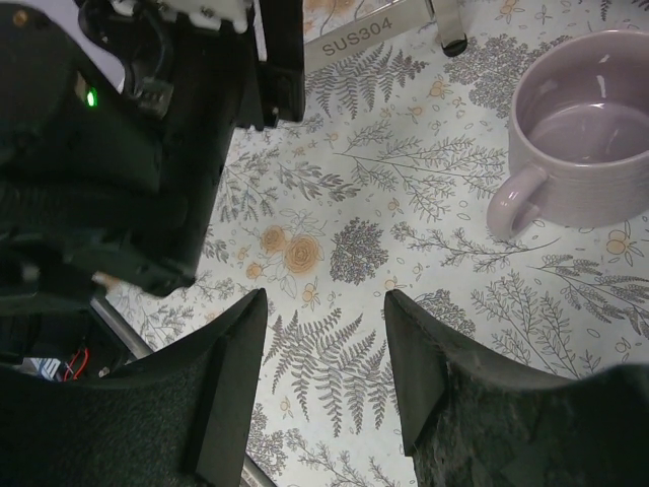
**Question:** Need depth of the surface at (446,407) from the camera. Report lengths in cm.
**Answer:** 7.4cm

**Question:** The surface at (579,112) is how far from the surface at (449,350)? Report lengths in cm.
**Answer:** 29.0cm

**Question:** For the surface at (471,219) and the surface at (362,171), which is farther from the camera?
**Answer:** the surface at (362,171)

